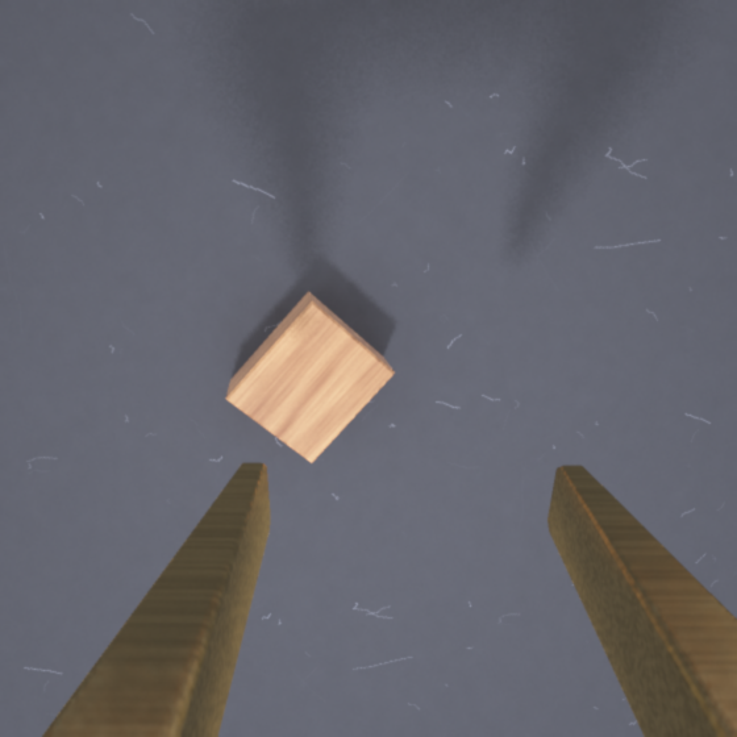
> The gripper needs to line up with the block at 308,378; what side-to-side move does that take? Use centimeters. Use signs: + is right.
-2.7
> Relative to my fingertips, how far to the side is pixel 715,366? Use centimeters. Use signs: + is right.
+12.6
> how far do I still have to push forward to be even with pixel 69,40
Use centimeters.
7.4
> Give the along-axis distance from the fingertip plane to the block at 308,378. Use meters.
0.054
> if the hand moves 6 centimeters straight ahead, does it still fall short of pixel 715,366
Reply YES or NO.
YES
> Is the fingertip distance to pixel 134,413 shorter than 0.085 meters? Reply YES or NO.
NO
